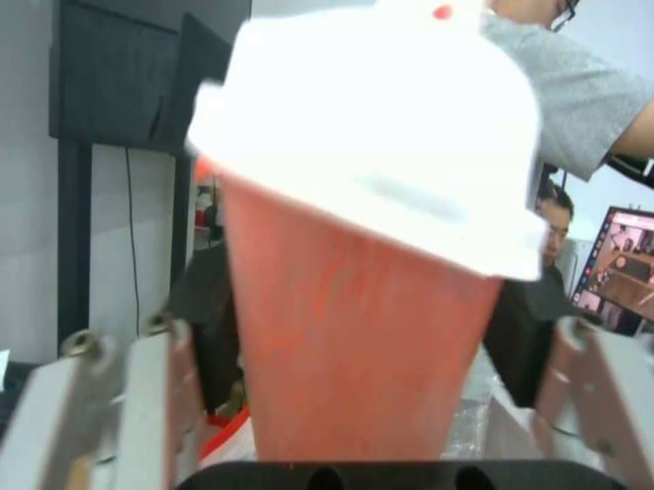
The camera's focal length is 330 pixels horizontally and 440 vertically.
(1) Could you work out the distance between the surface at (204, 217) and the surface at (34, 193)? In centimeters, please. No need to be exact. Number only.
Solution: 118
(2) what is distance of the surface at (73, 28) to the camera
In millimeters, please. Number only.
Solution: 446
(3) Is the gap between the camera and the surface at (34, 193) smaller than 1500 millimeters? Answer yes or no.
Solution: Yes.
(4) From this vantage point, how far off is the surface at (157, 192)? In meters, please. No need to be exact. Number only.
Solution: 1.07
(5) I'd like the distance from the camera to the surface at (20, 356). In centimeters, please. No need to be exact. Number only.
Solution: 66
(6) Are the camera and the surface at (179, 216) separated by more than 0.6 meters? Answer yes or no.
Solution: Yes.
